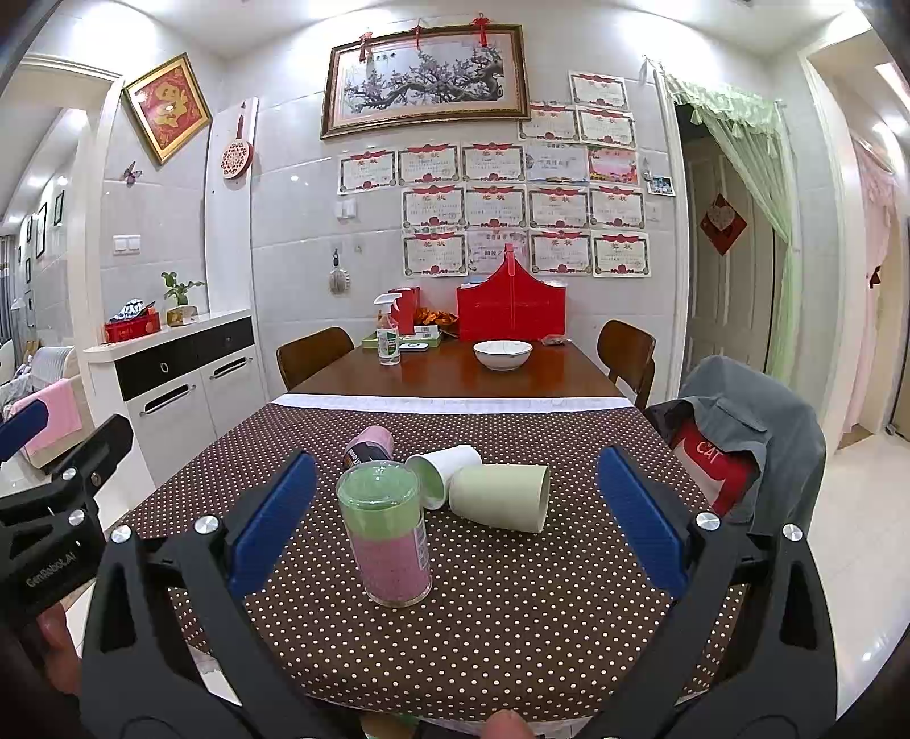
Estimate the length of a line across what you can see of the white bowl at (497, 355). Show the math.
True size ≈ 14.8 cm
Edges: (476, 355), (529, 355)
Size in the image = 529 - 476 = 53 px
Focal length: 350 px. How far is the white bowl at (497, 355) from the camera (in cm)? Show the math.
Depth = focal length × true size / size in the image = 350 × 14.8 / 53 = 97.7 cm
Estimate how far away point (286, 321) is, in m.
1.646
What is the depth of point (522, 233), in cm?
143.6
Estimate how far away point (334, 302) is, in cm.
159.4
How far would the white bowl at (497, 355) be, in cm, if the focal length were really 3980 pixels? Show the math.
Depth = focal length × true size / size in the image = 3980 × 14.8 / 53 = 1111.4 cm
